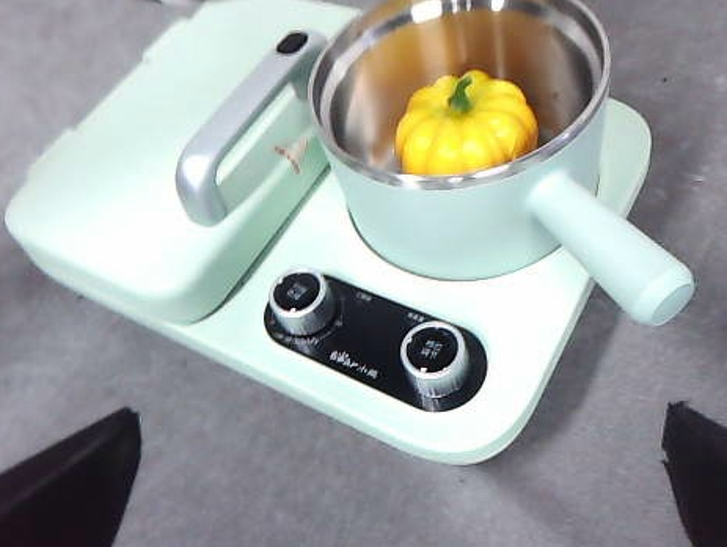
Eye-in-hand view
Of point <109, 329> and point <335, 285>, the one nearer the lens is point <335, 285>.
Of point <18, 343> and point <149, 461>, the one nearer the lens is point <149, 461>.
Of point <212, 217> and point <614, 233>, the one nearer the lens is point <614, 233>.
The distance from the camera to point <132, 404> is 18.1 inches.
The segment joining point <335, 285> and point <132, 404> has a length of 6.3 inches.
